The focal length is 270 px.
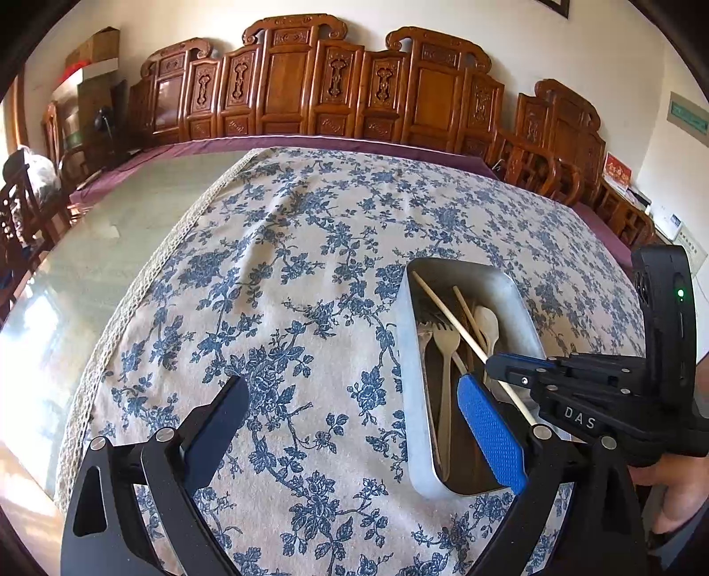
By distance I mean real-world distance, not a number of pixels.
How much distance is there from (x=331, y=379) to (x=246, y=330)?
0.307ft

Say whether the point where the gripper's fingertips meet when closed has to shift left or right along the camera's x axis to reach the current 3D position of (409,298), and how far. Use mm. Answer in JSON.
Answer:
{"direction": "right", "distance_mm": 44}

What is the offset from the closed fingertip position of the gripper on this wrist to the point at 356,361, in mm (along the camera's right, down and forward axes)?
(2, 18, 104)

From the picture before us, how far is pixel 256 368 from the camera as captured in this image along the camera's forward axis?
0.718ft

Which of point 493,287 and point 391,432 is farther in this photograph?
point 493,287

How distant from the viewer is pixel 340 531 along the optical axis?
5.46 inches

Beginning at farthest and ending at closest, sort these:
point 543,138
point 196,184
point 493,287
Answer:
1. point 543,138
2. point 196,184
3. point 493,287

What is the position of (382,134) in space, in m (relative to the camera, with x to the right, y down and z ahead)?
(0.132, -0.784, 1.103)

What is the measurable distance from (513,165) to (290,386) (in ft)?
3.855

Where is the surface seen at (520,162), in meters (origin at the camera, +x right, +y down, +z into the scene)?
(0.670, -0.562, 0.846)

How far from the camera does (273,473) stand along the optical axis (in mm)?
162

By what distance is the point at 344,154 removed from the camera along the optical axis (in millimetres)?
591

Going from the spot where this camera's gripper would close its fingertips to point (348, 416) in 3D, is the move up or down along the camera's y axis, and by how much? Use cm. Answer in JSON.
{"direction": "down", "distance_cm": 5.5}

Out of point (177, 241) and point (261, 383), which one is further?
point (177, 241)

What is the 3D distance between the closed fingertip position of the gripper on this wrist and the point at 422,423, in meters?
0.066

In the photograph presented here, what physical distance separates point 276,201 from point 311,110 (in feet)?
3.220

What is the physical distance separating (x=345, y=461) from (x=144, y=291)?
0.947 ft

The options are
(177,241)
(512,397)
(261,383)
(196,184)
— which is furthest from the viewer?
(196,184)

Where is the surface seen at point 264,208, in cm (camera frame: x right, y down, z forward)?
(-13.9, -14.5, 39.0)

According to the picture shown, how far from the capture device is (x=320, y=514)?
14.6 cm

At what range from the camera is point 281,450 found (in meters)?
0.174

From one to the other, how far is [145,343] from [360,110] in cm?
125.5

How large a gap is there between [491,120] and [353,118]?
0.684 m

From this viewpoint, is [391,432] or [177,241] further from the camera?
[177,241]

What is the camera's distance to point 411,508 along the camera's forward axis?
0.152 m

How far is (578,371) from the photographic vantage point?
0.141m

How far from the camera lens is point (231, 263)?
0.302 meters
